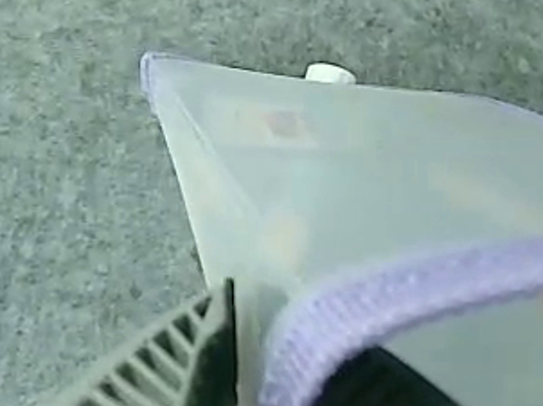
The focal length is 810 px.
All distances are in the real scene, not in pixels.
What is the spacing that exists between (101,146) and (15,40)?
5.4cm

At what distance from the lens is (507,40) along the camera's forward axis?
0.338 meters

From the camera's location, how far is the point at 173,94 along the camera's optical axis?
317 millimetres

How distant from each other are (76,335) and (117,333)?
0.015m

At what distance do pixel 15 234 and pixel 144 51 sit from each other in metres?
0.086

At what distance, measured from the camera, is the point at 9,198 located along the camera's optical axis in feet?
1.011

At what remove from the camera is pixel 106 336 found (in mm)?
303

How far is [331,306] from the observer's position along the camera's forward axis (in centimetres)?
10.3

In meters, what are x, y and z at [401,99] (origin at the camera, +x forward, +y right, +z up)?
(0.323, 0.052, 0.042)

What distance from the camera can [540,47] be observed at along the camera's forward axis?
0.338m

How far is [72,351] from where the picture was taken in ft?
0.987

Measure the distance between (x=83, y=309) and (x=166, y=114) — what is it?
0.264ft

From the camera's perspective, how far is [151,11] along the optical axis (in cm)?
32.5

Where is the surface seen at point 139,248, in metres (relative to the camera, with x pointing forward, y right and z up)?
(0.309, -0.050, -0.017)
